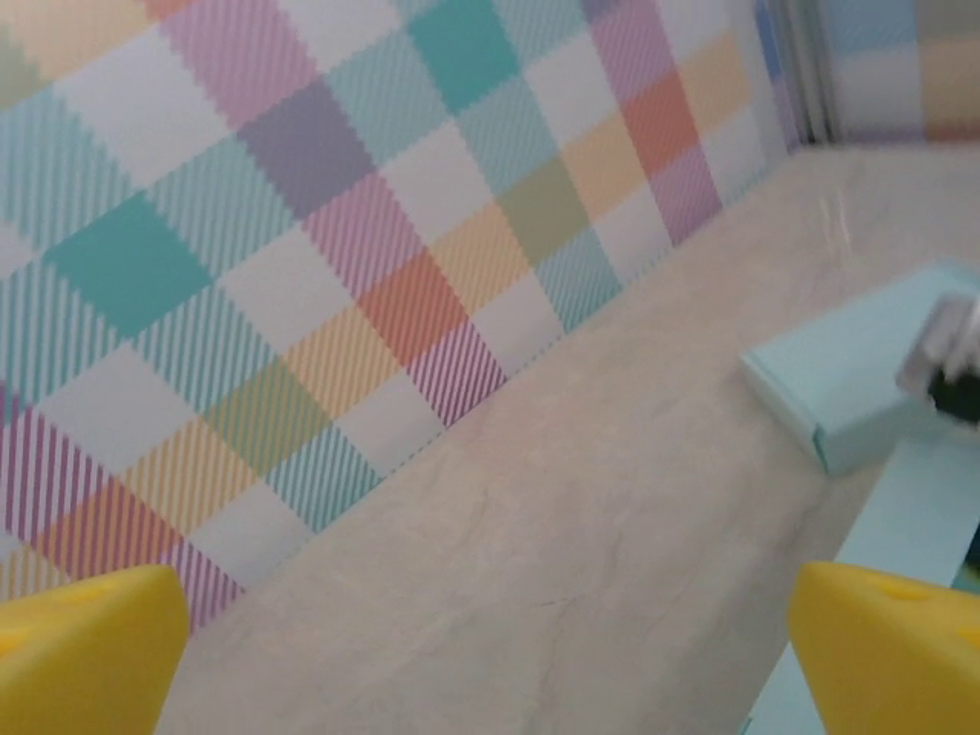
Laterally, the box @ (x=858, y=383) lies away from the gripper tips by 23.9 cm right.
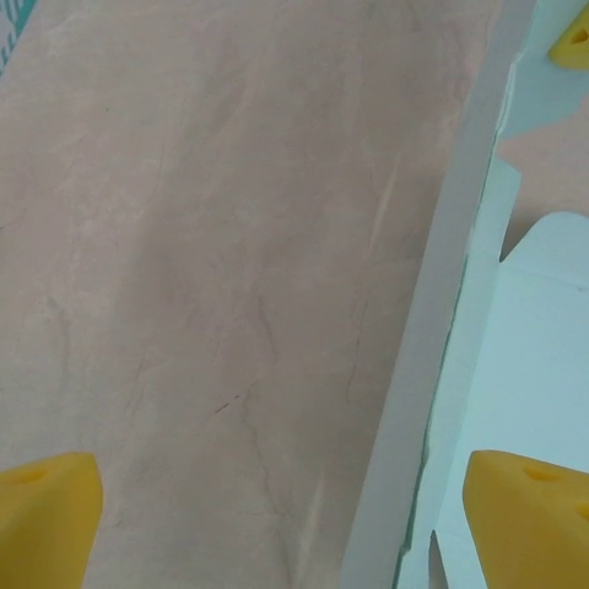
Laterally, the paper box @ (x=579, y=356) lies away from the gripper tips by 16.0 cm right.
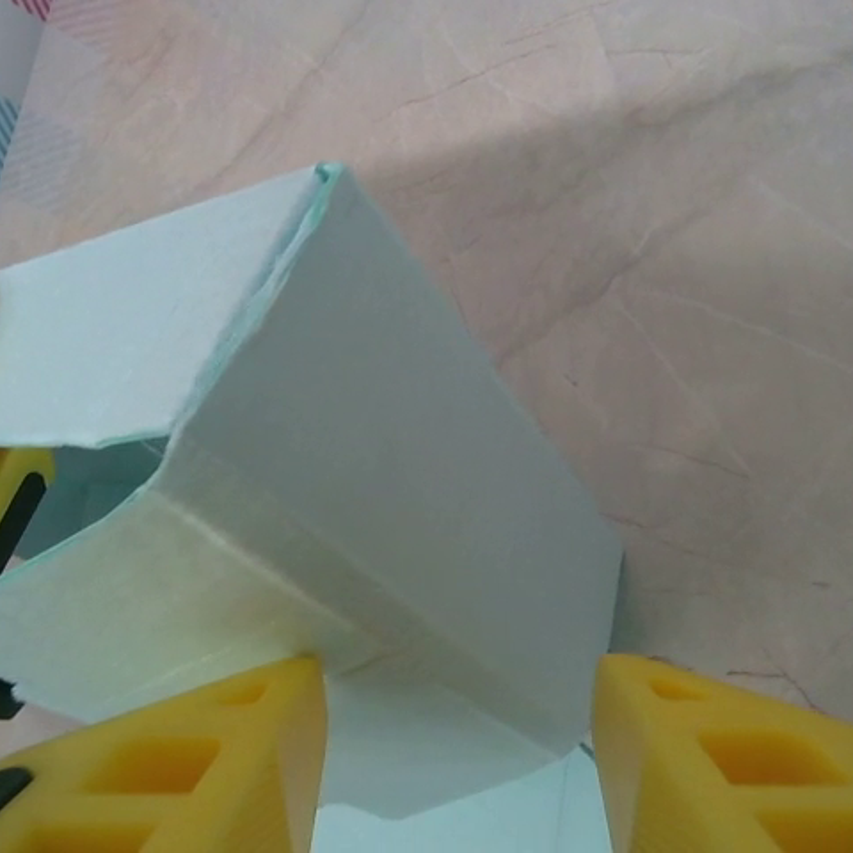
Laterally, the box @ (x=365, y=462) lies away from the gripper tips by 1.1 cm left.
